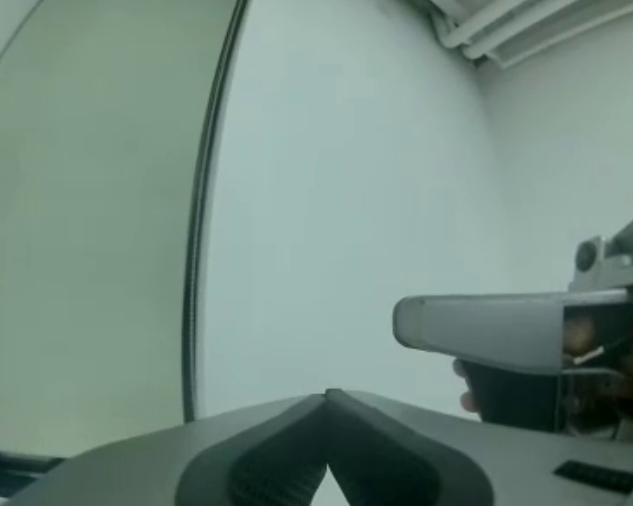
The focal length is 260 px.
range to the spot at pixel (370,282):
639 millimetres
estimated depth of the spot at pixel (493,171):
1174 millimetres
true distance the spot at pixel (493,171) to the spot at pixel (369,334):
1151 millimetres
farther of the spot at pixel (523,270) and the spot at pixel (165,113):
the spot at pixel (523,270)
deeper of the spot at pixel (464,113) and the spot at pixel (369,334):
the spot at pixel (464,113)
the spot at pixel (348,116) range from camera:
673 millimetres
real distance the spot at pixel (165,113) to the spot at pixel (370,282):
694 millimetres
